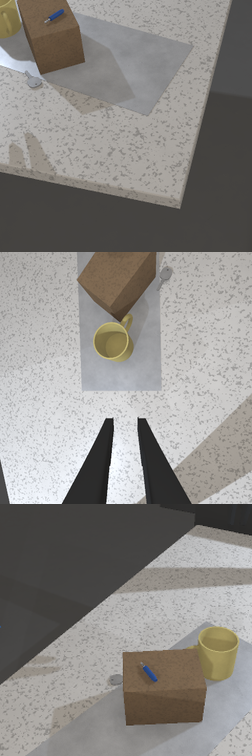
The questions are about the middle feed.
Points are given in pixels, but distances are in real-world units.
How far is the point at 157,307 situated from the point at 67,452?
0.473 meters

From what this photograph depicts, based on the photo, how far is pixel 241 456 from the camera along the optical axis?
34.0 cm

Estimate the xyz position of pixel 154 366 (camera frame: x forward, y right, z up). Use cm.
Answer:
(36.7, 6.9, 3.0)

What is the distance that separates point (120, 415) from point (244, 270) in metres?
0.438

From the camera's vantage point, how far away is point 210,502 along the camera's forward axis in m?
0.355

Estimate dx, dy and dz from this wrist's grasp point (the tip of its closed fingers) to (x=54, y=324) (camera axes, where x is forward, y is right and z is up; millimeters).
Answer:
(295, -211, 194)

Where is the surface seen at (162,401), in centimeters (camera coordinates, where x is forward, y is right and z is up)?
(36.7, 9.0, -5.9)

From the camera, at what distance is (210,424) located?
349 mm

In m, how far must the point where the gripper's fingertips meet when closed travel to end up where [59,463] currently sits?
0.429

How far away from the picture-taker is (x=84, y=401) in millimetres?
406

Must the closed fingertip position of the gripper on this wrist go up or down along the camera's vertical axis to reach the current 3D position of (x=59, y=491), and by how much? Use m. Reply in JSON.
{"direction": "down", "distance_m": 0.309}

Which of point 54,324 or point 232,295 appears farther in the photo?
point 54,324

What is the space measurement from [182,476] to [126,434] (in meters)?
0.170

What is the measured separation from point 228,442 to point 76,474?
0.414 m

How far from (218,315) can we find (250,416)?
240 mm

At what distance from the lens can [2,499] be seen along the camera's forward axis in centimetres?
123.1

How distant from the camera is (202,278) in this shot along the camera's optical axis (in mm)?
342

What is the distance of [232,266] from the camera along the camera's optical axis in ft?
1.084

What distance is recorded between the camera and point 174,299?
354mm

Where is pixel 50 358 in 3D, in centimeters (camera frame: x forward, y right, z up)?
(42.1, -22.7, 5.7)

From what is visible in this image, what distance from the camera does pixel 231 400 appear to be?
340 millimetres

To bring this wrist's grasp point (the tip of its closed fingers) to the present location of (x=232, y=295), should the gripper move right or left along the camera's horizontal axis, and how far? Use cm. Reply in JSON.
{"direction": "right", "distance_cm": 23.7}

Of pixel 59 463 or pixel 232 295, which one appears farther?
pixel 59 463

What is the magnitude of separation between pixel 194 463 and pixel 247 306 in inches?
14.93
